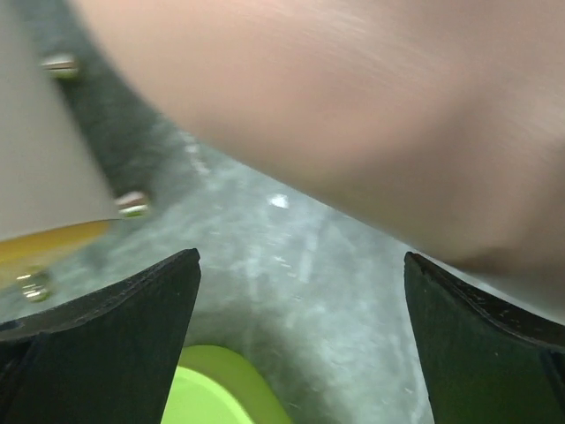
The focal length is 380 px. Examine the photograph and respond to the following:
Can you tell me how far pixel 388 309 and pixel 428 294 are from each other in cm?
20.0

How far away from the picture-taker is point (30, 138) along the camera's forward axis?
0.710 feet

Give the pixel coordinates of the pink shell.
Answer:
(436,115)

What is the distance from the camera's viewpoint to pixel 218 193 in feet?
1.059

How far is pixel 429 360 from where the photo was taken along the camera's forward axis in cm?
11.2

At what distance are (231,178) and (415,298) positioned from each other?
21.7cm

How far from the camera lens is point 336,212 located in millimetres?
300

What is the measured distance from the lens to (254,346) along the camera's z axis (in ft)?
1.104

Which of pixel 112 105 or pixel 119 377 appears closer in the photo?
pixel 119 377

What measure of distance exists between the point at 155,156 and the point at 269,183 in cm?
10.2

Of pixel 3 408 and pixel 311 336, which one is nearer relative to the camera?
pixel 3 408

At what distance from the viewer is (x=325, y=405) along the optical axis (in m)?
0.329

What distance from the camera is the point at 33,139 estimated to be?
0.715 ft

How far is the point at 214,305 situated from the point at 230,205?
91 mm

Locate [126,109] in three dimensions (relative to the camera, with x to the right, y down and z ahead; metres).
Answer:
(-0.130, -0.086, 0.332)

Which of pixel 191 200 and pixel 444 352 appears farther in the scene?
pixel 191 200

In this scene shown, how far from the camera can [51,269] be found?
37.8cm

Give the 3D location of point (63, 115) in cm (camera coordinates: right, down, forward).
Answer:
(-13.9, -6.2, 25.4)
